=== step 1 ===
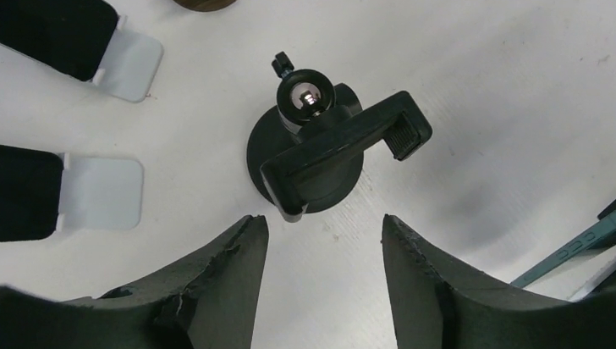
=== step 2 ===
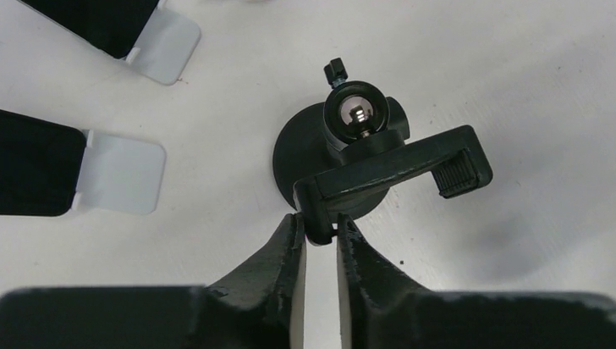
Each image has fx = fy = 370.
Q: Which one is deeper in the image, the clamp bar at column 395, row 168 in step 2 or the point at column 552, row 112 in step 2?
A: I think the point at column 552, row 112 in step 2.
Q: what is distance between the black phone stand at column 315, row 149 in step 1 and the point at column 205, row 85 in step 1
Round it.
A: Approximately 26 cm.
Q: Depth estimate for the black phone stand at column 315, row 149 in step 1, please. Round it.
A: 15 cm from the camera.
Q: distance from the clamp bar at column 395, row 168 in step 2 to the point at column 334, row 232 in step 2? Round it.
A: ~3 cm
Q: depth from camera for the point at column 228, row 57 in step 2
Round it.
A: Close to 35 cm.
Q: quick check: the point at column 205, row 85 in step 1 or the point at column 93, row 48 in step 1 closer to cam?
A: The nearer one is the point at column 93, row 48 in step 1.
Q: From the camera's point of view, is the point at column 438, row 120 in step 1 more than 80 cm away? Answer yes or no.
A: No.
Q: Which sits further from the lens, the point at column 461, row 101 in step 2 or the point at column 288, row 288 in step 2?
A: The point at column 461, row 101 in step 2.
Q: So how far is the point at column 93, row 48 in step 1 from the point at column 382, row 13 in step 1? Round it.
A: Best guess: 27 cm.
